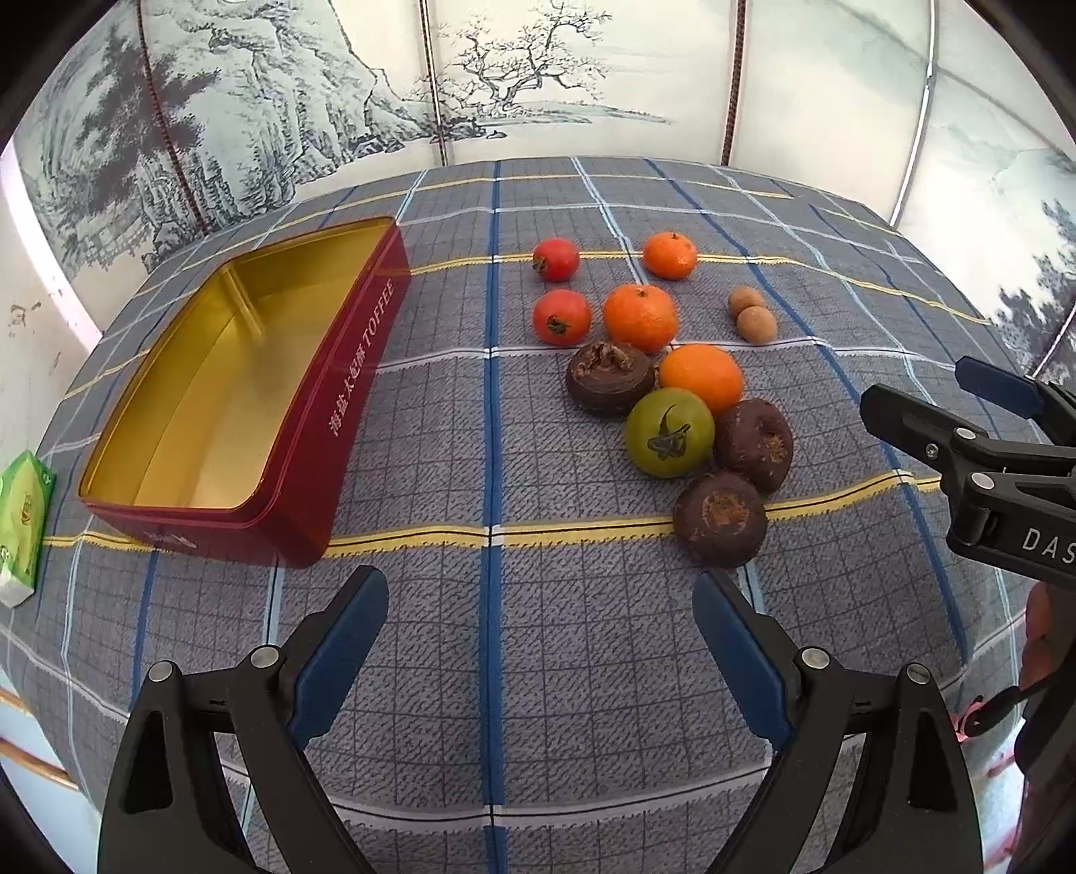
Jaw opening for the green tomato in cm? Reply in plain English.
A gripper closing on the green tomato needs an opening of about 3.7cm.

